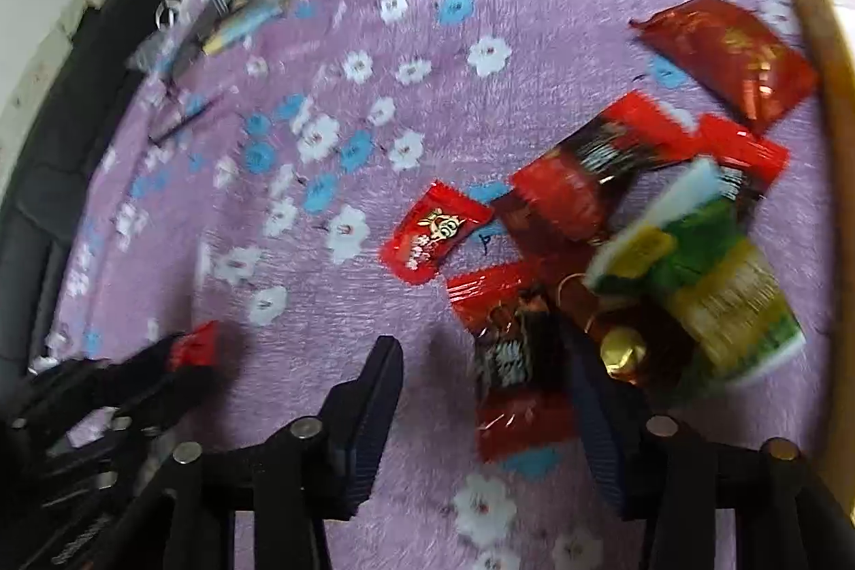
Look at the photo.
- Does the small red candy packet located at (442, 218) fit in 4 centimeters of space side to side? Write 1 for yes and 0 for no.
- 1
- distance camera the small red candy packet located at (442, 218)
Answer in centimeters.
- 15.3 centimeters
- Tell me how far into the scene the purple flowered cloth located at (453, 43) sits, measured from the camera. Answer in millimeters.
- 207 millimeters
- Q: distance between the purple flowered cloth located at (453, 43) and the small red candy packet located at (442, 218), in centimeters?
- 11.0 centimeters
